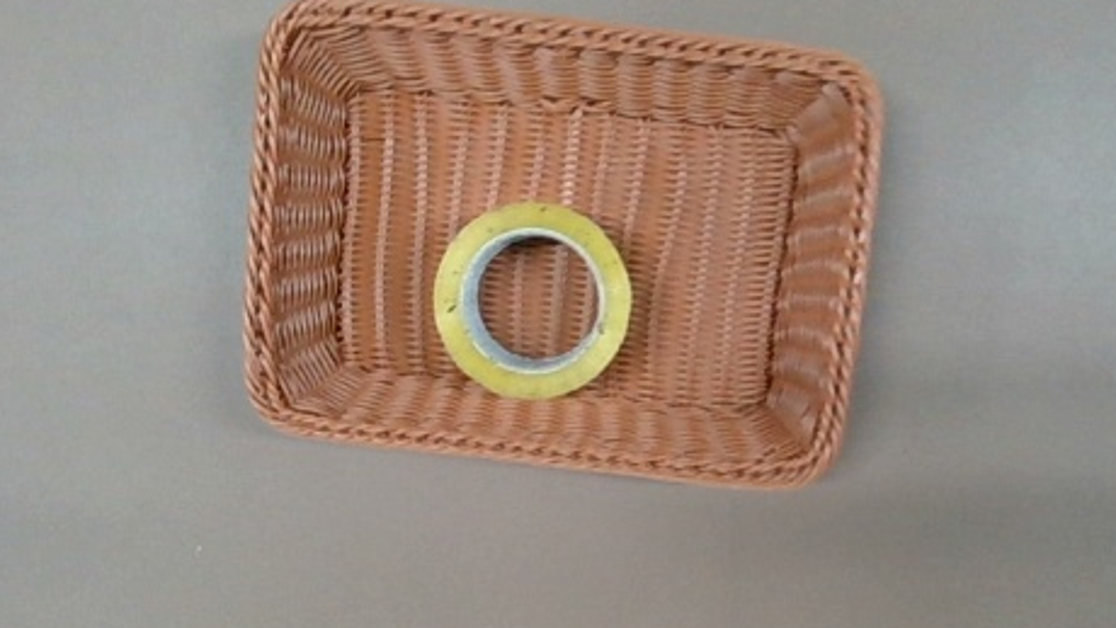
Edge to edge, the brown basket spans twenty-four centimetres.
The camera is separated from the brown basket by fifty-seven centimetres.
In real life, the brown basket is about thirty-four centimetres long.
